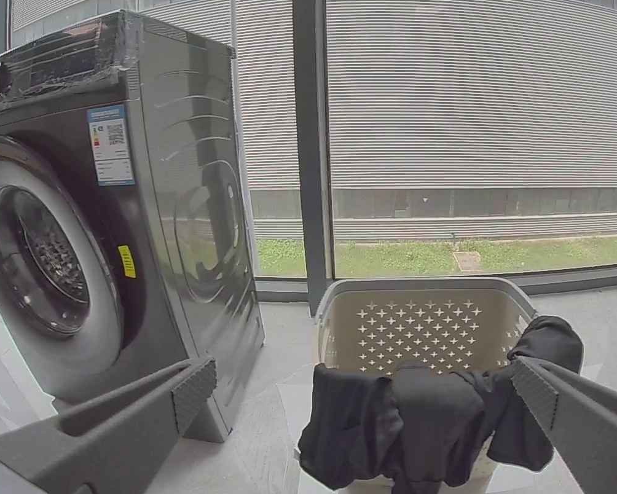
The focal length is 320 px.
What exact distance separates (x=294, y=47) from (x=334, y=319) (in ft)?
2.242

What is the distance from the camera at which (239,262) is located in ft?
2.613

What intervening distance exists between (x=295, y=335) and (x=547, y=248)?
99.6cm

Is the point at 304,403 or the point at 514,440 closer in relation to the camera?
the point at 514,440

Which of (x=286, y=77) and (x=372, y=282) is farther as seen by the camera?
(x=286, y=77)

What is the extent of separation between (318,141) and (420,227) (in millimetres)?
485

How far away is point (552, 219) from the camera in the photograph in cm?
98.1

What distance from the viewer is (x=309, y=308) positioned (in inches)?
45.48

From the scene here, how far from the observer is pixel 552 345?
37.2 centimetres

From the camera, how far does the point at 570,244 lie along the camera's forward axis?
3.316 ft

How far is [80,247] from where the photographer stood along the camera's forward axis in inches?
17.32

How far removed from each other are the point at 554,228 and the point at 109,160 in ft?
4.408

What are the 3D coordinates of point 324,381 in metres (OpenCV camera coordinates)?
(0.018, 0.182, 0.420)

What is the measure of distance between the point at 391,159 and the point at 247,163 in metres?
0.484

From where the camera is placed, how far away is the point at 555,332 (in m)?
0.392

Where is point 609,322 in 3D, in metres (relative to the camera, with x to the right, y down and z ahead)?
(1.010, 0.305, 0.806)

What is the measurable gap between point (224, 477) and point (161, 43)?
81.6cm

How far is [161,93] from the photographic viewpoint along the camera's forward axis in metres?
0.437

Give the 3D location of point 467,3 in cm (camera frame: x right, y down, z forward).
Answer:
(47.1, -73.5, 71.7)

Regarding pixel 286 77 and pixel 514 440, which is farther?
pixel 286 77

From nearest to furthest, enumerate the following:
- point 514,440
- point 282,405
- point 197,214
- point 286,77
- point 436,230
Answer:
point 514,440 < point 197,214 < point 282,405 < point 286,77 < point 436,230

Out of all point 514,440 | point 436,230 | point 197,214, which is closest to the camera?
point 514,440

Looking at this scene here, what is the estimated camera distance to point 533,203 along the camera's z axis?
96.8cm
